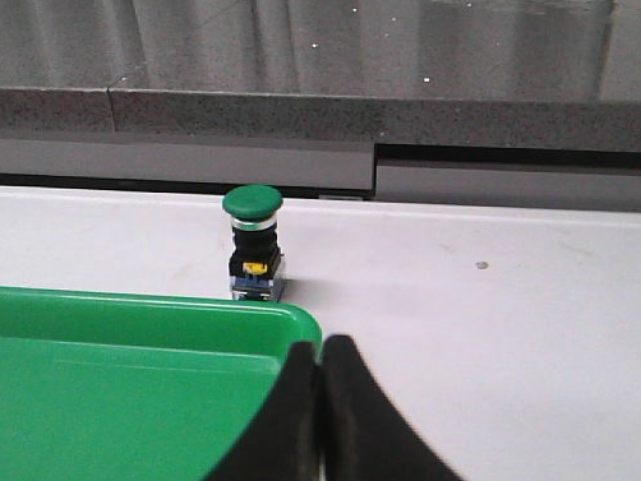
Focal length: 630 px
From the lens, the spot at pixel (400, 231) is about 51 centimetres away.
Judging by eye, the spot at pixel (68, 315) is 39 centimetres from the camera.
The segment joining the spot at pixel (358, 239) and the spot at pixel (400, 231) has a length of 4 centimetres.
Depth-wise, of the spot at pixel (321, 453) and the spot at pixel (547, 281), the nearer is the spot at pixel (321, 453).
From where the picture was taken, the spot at pixel (238, 86) is about 53 centimetres away.
The spot at pixel (179, 160) sits 56 centimetres from the camera.
